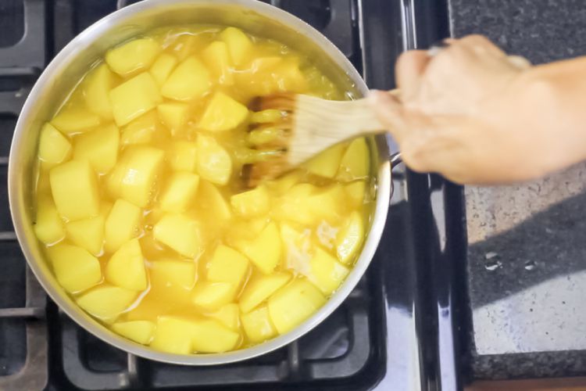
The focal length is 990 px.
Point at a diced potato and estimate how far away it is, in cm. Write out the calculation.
Position in the image: (107, 302)
Endpoints: (77, 304), (136, 297)
Apparent size = √((136 - 77)² + (304 - 297)²) = 59 px
Real size ≈ 4.1 cm
Depth = focal length × real size / apparent size = 990 × 4.1 / 59 = 68.8 cm
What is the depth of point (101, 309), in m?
0.69
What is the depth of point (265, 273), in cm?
69.9
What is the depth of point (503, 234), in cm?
67.7
